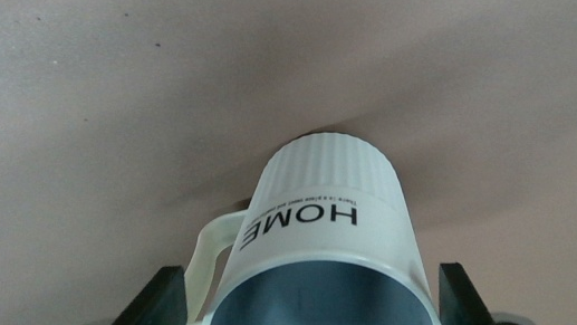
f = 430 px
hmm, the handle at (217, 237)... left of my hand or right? Left, judging by the image.
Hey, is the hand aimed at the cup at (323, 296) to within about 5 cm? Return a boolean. true
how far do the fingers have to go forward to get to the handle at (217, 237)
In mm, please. 65 mm or so.
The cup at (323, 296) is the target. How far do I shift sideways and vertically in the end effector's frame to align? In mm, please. Shift 2 mm to the right and 32 mm down.
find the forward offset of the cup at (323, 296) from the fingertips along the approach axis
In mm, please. About 38 mm.
